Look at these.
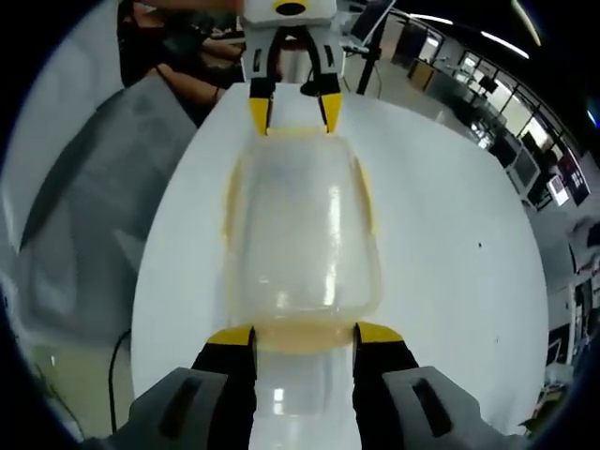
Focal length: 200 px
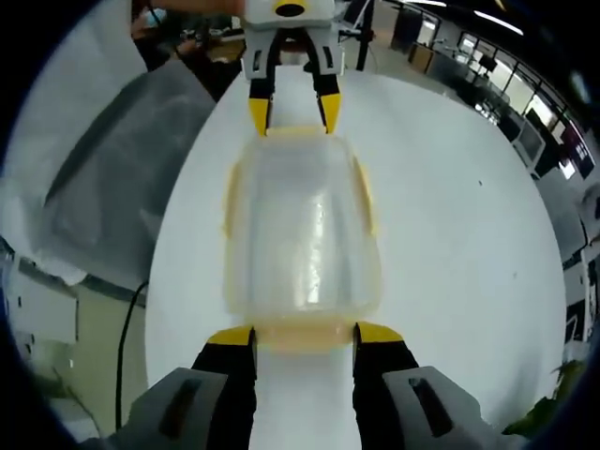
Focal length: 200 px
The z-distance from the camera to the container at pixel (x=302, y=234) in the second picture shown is 20 cm.
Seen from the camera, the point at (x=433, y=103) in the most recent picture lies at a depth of 45 cm.
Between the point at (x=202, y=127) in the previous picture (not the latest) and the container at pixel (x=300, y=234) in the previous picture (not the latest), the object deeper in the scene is the point at (x=202, y=127) in the previous picture (not the latest).
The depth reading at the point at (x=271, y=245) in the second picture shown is 19 cm.
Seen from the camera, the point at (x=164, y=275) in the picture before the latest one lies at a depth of 20 cm.
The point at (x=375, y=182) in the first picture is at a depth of 31 cm.
